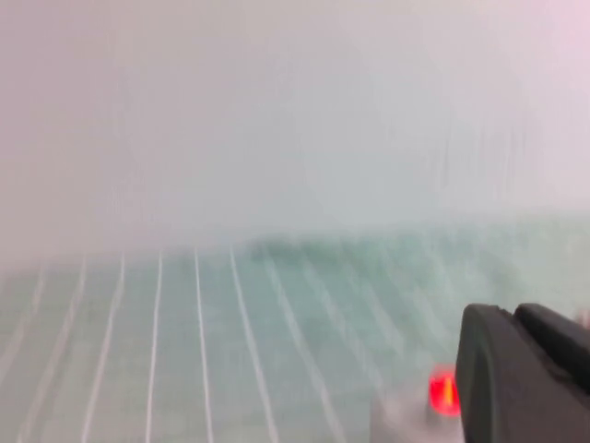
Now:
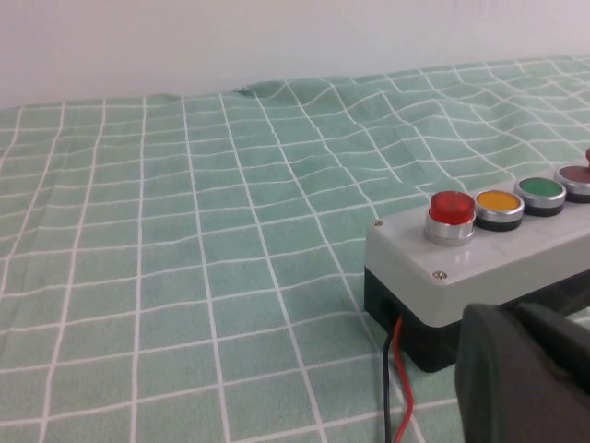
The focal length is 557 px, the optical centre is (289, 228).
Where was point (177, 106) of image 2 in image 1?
[190, 278]
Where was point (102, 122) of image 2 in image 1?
[118, 290]
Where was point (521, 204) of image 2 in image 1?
hidden
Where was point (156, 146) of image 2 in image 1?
[169, 318]
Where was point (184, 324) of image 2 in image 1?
out of view
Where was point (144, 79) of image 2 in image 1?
[161, 253]
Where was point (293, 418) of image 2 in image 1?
out of view
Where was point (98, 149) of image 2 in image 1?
[113, 320]
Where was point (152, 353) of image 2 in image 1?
out of view
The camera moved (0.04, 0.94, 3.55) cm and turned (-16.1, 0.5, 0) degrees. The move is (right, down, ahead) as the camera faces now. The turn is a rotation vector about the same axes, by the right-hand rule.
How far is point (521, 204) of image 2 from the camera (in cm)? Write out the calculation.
In image 1: hidden, so can't triangulate
Depth by eye: about 32.2 cm
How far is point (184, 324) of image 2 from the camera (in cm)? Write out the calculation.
In image 1: out of view, so can't triangulate
Depth by eye: about 36.3 cm
